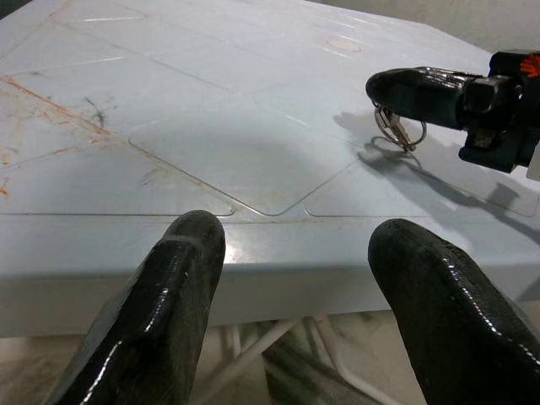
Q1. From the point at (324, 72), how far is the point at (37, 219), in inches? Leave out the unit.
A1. 11.9

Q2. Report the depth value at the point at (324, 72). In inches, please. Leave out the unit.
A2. 14.1

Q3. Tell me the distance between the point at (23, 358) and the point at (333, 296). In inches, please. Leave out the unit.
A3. 37.1

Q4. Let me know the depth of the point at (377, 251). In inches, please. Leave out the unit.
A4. 4.0

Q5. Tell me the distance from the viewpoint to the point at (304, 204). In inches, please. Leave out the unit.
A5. 7.0

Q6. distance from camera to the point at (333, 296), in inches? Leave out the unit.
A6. 6.8

